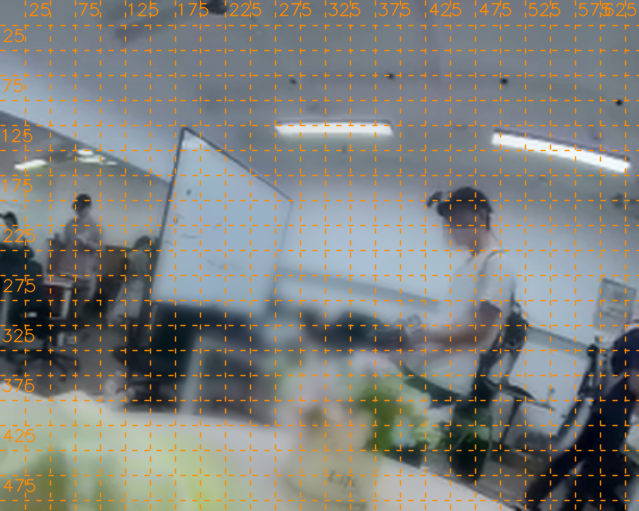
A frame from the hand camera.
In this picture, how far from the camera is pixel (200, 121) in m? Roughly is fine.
Estimated at 5.1 m.
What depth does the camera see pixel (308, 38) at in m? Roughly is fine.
3.8 m from the camera.
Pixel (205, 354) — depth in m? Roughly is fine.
Looks like 1.8 m.
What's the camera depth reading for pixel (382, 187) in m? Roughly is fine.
Depth: 5.2 m.
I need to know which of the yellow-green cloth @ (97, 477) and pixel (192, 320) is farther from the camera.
That's pixel (192, 320).
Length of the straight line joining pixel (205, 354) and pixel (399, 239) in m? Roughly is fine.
Straight line: 3.6 m.
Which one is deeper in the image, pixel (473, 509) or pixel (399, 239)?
It's pixel (399, 239).
